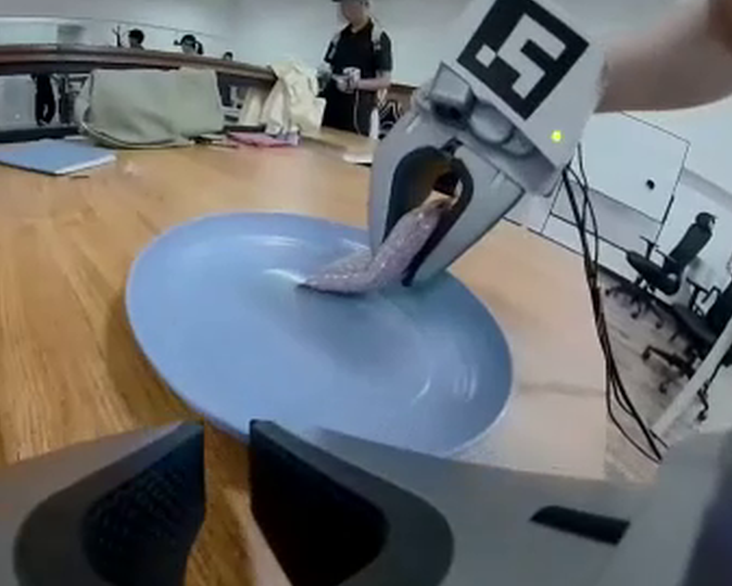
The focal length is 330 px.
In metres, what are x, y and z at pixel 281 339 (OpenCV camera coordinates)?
(-0.050, 0.029, 0.197)

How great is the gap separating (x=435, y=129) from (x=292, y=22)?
5614 millimetres

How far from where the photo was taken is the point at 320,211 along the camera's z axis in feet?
1.471

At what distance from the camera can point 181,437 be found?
0.266 ft

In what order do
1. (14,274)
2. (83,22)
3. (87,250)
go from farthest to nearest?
(83,22) → (87,250) → (14,274)

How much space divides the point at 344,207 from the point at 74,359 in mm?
422

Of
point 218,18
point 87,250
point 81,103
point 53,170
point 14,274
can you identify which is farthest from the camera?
point 218,18

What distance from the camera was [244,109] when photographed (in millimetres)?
1066

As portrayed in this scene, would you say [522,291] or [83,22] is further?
[83,22]

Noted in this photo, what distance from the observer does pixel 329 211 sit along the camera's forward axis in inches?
18.02

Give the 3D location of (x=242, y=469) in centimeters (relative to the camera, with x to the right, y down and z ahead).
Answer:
(-4.8, 7.9, 12.8)

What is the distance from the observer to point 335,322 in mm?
230

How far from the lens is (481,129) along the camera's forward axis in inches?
7.51

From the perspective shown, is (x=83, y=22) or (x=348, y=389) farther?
(x=83, y=22)

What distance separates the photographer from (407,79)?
4078 millimetres

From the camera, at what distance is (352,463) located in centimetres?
8.2

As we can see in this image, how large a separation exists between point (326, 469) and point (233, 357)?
0.111m

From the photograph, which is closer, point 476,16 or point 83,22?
point 476,16

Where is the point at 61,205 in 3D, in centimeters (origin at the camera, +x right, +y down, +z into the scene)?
(-32.5, -9.6, 24.4)

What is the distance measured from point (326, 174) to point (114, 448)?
0.679 metres

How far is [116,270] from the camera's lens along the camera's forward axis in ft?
0.642

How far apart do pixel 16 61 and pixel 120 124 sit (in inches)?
14.27

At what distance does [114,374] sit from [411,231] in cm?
20.0
